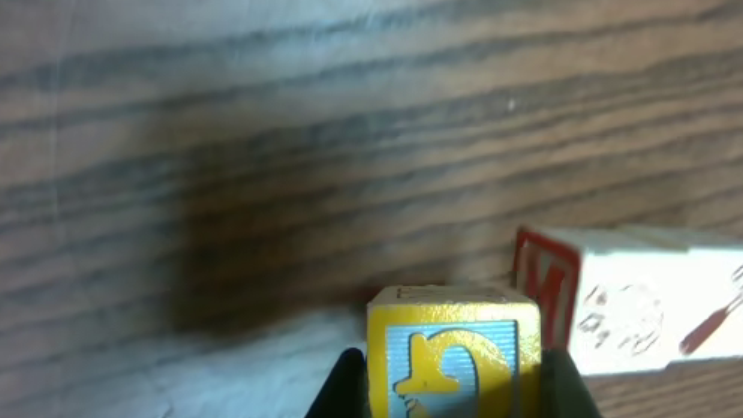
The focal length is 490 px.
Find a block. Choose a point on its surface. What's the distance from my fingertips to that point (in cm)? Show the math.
Where the fingertips would meet: at (440, 378), depth ≈ 9.5 cm
Block: at (453, 333), depth ≈ 7.7 cm
Ahead = object depth - fingertip depth = 7.7 - 9.5 = -1.8 cm
Right of the fingertips ≈ 0.2 cm
Down from the fingertips ≈ -1.4 cm
Total distance = √(ahead² + right² + down²) = √((-1.8)² + 0.2² + (-1.4)²) = 2.3 cm
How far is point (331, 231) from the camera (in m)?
0.116
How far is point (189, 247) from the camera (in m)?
0.107
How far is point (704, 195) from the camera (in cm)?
15.3
